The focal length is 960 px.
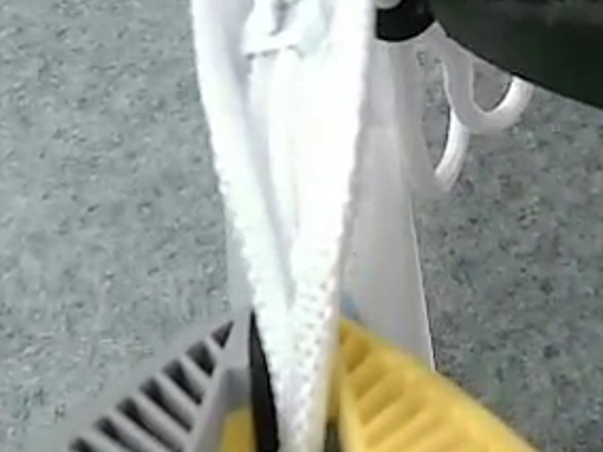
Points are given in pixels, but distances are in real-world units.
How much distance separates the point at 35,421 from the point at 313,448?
0.220m

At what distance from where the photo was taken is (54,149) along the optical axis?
35.6cm

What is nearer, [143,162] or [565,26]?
[565,26]

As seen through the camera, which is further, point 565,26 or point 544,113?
point 544,113

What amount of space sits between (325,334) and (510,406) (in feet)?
0.623

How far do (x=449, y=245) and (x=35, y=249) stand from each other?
0.473 ft

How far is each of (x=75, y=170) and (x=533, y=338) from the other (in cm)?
17.1

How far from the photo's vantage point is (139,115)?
1.169ft

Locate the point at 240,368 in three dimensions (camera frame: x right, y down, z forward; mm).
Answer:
(-7, 17, 116)

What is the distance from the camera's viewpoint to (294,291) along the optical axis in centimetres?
12.1

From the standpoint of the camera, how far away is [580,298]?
30.3 centimetres

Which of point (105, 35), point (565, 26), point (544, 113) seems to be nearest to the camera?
point (565, 26)

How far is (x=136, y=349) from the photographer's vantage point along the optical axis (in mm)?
320

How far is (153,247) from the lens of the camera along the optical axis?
33.4cm

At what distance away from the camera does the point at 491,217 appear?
319mm

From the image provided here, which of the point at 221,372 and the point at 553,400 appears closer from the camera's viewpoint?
the point at 221,372

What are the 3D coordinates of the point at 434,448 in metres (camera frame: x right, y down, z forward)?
(0.014, 0.023, 0.103)

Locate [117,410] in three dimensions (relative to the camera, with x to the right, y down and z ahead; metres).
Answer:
(-0.020, 0.020, 0.108)

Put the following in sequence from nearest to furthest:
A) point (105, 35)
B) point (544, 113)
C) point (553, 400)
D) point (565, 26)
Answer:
point (565, 26), point (553, 400), point (544, 113), point (105, 35)

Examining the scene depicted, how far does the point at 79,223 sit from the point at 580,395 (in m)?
0.177

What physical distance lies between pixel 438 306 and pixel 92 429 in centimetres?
21.5

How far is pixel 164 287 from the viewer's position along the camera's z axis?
32.7cm

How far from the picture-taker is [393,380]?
0.375 ft
